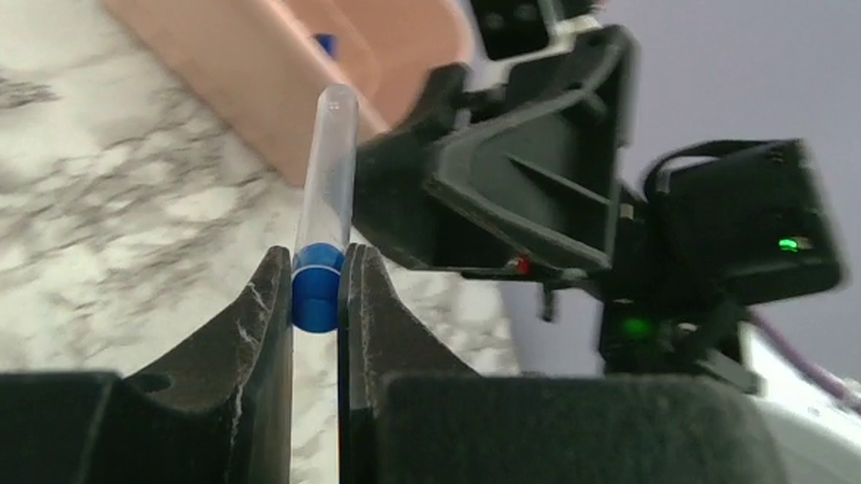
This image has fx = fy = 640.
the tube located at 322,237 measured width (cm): 1.1
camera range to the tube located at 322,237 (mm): 143
